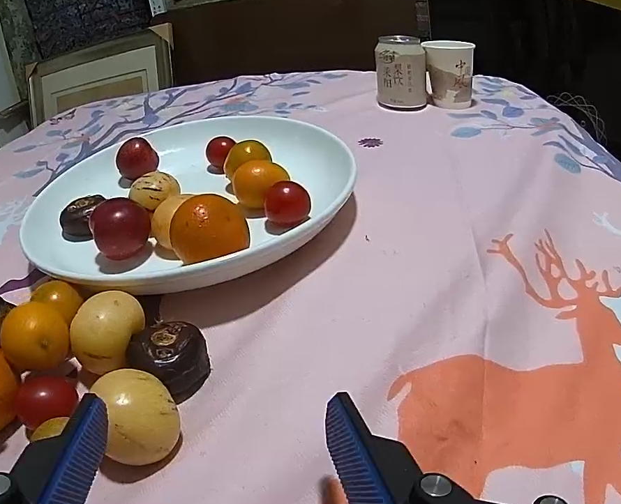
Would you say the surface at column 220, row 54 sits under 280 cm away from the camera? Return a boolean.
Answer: True
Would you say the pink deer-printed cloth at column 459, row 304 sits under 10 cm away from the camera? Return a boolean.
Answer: False
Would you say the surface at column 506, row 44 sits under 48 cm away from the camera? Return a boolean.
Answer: False
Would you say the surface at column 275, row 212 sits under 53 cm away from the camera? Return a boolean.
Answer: True
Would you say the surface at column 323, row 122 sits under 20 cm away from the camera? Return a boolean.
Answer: False
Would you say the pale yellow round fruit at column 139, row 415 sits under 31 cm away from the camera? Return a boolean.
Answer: True
